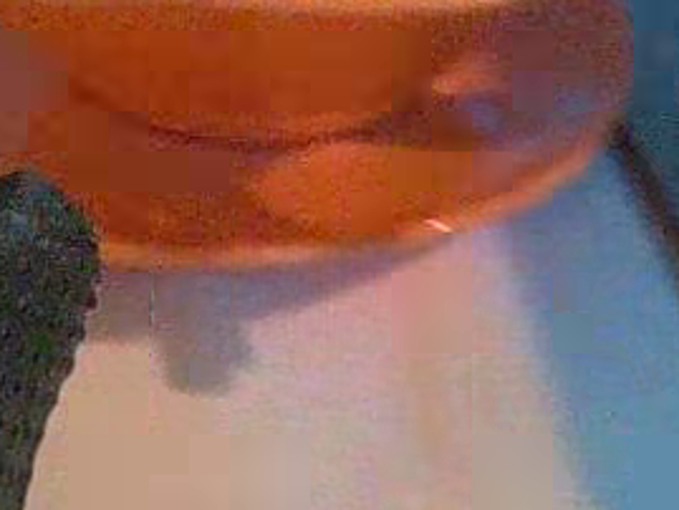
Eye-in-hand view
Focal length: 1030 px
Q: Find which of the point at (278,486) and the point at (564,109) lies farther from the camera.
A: point at (564,109)
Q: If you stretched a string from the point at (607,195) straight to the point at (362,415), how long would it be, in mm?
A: 94
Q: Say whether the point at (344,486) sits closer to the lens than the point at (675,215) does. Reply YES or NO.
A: YES
